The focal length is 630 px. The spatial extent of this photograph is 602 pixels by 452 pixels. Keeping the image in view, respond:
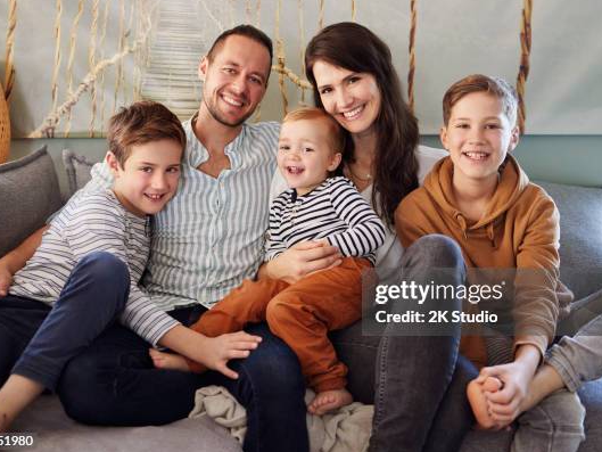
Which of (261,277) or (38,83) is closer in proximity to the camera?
(261,277)

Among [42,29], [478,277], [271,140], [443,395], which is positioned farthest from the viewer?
[42,29]

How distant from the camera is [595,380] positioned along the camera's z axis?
1366 mm

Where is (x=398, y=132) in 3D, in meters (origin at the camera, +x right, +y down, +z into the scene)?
(0.26, -0.25, 1.67)

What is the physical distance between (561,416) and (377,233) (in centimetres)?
55

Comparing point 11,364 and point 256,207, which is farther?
point 256,207

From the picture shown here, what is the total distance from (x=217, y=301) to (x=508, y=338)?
2.31ft

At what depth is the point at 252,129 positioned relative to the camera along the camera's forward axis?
1.77 meters

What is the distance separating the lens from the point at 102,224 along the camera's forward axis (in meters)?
1.50

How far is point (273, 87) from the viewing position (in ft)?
7.22

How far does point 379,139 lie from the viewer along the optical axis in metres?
1.69

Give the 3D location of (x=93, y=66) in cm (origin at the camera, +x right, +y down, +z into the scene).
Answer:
(-71, -55, 216)

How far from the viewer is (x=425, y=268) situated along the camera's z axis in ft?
4.18

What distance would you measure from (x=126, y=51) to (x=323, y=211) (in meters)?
1.04

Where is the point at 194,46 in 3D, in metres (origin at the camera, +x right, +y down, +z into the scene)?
(-0.37, -0.62, 2.17)

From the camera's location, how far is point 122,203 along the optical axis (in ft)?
5.20

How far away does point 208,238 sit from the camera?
5.32 ft

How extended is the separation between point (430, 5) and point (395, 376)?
1403 mm

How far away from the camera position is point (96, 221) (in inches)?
59.0

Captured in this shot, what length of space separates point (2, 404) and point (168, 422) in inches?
12.8

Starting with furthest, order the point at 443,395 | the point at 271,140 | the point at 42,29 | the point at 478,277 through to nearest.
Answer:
the point at 42,29, the point at 271,140, the point at 478,277, the point at 443,395

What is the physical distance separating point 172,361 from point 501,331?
752mm

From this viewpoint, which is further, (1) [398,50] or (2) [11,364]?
(1) [398,50]
